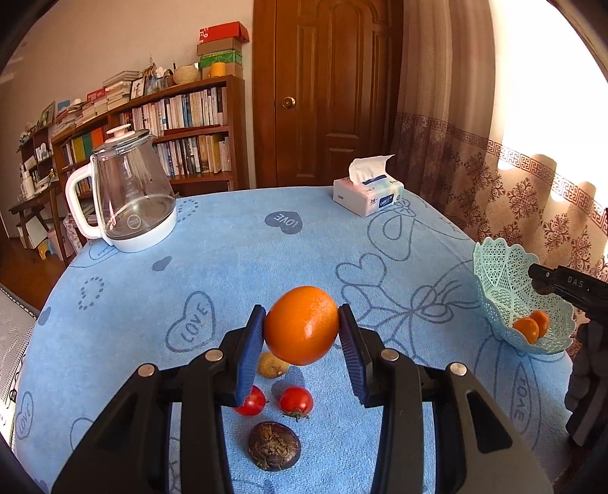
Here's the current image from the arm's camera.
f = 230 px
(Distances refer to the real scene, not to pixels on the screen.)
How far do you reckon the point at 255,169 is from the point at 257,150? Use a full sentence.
Between the point at 255,169 and the point at 257,150, the distance is 4.8 in.
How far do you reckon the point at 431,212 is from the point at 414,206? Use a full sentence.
Between the point at 431,212 and the point at 414,206, the distance is 1.7 in.
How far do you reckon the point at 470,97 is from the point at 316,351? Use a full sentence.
Between the point at 470,97 and the point at 316,351, the distance is 42.1 in.
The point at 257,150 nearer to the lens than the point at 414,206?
Nope.
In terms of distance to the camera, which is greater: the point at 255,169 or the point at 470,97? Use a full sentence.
Of the point at 255,169 and the point at 470,97, the one sitting further away is the point at 255,169.
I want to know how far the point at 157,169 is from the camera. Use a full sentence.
The estimated depth of the point at 157,169 from the camera is 12.8 in.
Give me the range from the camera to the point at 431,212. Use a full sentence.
The z-distance from the camera to the point at 431,212 is 17.9 in.
